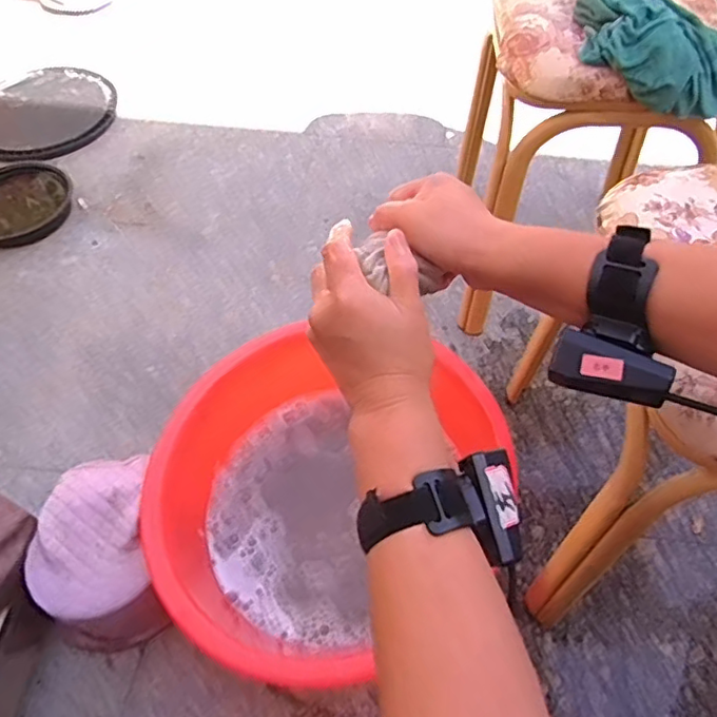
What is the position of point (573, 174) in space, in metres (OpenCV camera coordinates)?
(0.459, -0.395, 1.234)

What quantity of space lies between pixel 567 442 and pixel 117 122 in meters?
1.16

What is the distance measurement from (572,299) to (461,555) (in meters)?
0.17

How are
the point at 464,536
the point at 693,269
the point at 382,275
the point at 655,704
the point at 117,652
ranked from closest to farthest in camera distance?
the point at 693,269
the point at 464,536
the point at 382,275
the point at 655,704
the point at 117,652

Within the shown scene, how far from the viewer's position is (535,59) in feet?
2.19

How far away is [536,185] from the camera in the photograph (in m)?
1.24

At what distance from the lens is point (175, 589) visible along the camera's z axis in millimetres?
749

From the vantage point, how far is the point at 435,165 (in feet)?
4.24

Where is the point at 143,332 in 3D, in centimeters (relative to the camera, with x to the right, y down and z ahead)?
(-36.2, -5.3, 111.6)

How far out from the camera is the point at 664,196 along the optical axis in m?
0.53

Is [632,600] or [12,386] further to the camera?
[12,386]

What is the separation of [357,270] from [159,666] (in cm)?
67.6

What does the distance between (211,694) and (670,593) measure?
0.61m

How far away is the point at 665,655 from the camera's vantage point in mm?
808

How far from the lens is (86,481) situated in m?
0.83

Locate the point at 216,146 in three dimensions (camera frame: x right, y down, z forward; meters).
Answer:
(-0.307, -0.472, 1.353)

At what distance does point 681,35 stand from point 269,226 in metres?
0.81

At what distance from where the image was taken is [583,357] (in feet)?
1.18

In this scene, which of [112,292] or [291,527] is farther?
[112,292]

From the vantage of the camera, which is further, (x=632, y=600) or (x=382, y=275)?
(x=632, y=600)

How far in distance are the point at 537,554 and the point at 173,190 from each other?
0.97 m

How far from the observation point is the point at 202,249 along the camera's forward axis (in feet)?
3.96

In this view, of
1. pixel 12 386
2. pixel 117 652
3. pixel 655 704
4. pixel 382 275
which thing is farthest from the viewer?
pixel 12 386
